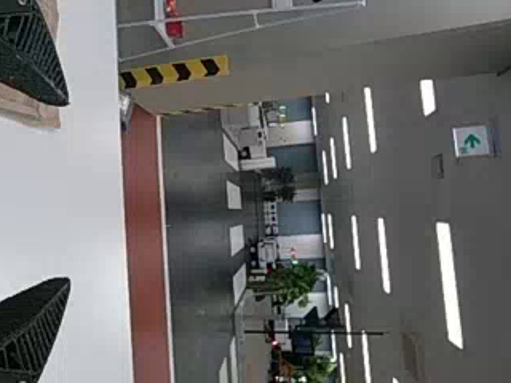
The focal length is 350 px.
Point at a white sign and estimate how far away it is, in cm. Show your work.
Position in the image: (470, 136)
Opposite edges: (471, 126), (473, 155)
Apparent span = sqrt((473 - 471)^2 + (155 - 126)^2) = 29 px
Physical span: about 22.2 cm
Distance from the camera = focal length * physical span / apparent span = 350 * 22.2 / 29 = 267.9 cm
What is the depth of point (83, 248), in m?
0.488
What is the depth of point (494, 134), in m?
2.637
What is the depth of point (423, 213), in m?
4.095
